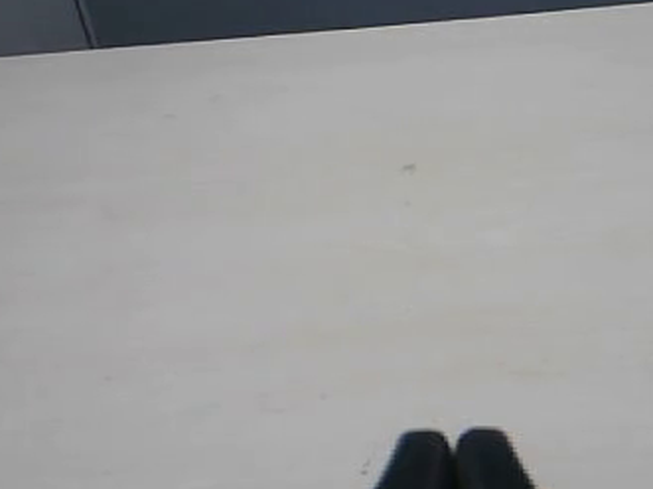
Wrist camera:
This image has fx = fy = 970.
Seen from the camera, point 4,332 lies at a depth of 18.2 inches.
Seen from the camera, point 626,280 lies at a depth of 16.7 inches.
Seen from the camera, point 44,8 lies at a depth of 38.7 inches.
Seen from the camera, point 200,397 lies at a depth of 15.9 inches.
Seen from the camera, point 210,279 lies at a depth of 18.6 inches.
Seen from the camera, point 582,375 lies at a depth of 14.9 inches.
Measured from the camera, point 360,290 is 17.6 inches away.
